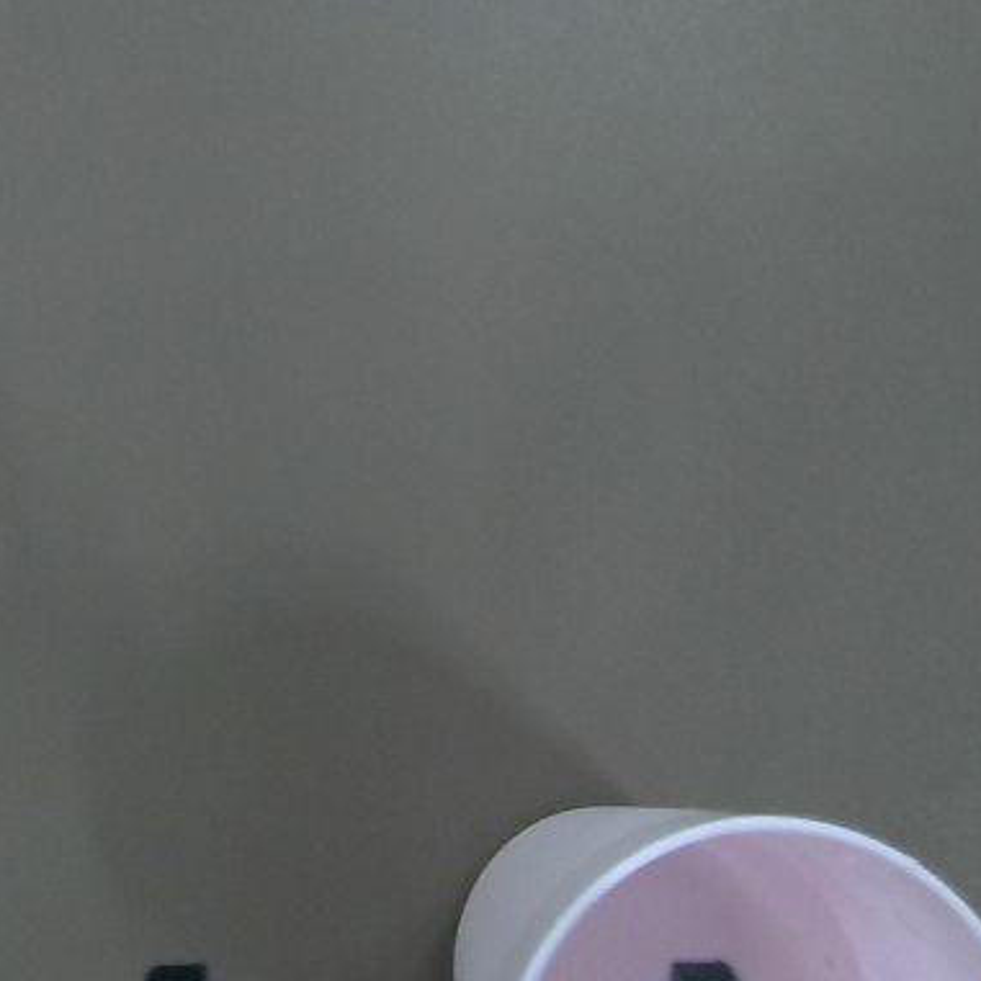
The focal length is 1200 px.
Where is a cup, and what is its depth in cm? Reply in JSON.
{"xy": [598, 892], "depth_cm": 18.1}
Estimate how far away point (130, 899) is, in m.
0.228
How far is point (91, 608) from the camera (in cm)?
23.8
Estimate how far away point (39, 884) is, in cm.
22.7
